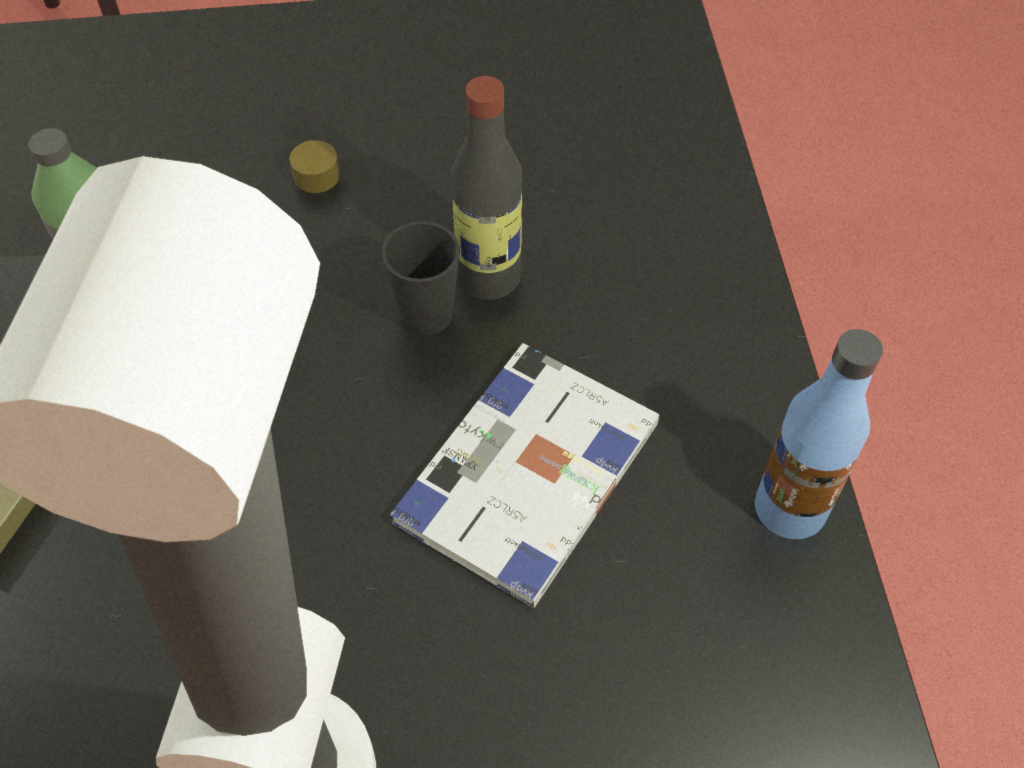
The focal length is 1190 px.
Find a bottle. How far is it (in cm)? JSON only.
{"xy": [487, 197], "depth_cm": 98.8}
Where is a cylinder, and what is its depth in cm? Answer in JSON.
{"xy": [314, 166], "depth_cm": 116.0}
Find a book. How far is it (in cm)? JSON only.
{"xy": [525, 473], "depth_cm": 98.6}
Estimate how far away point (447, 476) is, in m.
0.985
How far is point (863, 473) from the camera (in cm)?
172.7
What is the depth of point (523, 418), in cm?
101.6
